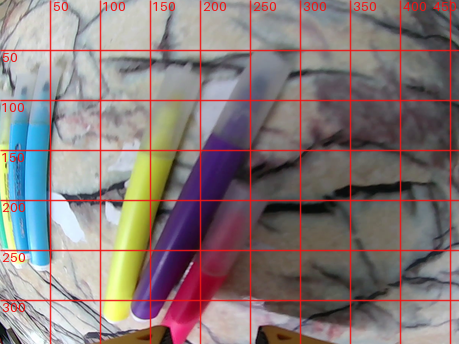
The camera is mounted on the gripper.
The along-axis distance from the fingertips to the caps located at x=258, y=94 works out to 39 millimeters.
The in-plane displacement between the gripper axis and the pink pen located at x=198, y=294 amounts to 9 millimeters left and 3 millimeters up.
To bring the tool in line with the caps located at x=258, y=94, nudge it right.
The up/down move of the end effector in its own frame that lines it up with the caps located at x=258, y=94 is 76 millimeters up.
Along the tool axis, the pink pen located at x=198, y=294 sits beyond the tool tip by 10 millimeters.
